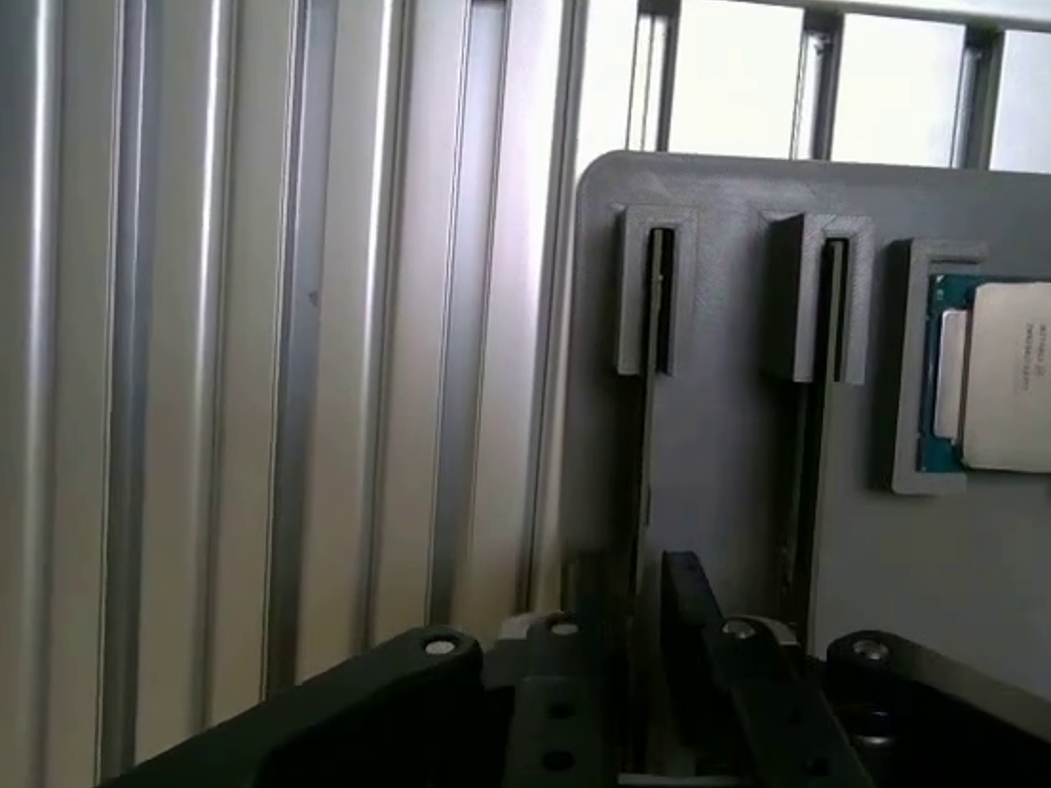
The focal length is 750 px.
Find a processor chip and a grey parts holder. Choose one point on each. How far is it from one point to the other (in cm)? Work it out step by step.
Processor chip: at (1038, 388), depth ~ 16.4 cm
Grey parts holder: at (1046, 583), depth ~ 18.1 cm
Difference across the image ~ 5.0 cm
Depth difference = 18.1 - 16.4 = 1.7 cm
Distance = sqrt(difference across the image**2 + depth difference**2) = sqrt(5.0**2 + 1.7**2) = 5.3 cm
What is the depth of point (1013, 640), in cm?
18.2
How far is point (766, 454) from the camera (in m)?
0.177
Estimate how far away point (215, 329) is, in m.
0.179
